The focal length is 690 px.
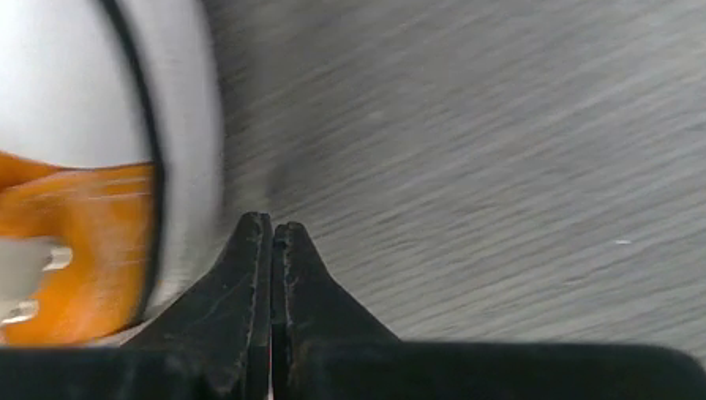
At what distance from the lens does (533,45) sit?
14.0cm

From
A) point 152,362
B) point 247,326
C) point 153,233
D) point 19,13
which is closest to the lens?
point 152,362

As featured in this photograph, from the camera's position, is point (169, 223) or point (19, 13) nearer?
point (19, 13)

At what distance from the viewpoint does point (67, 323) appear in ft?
0.440

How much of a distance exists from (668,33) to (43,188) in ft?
0.401

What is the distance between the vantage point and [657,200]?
0.150 meters

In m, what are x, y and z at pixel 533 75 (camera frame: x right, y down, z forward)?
(0.036, -0.026, 0.142)

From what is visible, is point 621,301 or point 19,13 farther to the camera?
point 621,301

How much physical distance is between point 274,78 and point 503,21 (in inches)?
1.92

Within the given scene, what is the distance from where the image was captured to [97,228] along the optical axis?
12.7 centimetres

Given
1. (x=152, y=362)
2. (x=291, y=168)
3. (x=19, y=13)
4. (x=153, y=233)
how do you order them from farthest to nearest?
(x=291, y=168)
(x=153, y=233)
(x=19, y=13)
(x=152, y=362)

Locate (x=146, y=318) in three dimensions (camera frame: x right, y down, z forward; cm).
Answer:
(-4.6, 2.6, 14.9)

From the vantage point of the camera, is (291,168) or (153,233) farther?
(291,168)

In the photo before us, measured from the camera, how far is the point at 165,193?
0.434ft

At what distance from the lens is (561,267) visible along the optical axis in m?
0.158

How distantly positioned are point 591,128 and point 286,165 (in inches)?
2.57

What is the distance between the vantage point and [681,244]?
153mm

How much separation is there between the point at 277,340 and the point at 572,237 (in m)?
0.092

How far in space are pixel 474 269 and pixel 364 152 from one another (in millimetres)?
37

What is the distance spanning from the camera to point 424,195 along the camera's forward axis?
0.154 metres

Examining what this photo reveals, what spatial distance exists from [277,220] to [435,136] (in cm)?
4.2

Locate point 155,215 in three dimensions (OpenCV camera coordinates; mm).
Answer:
(-39, 3, 133)

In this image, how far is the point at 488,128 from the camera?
0.147 m
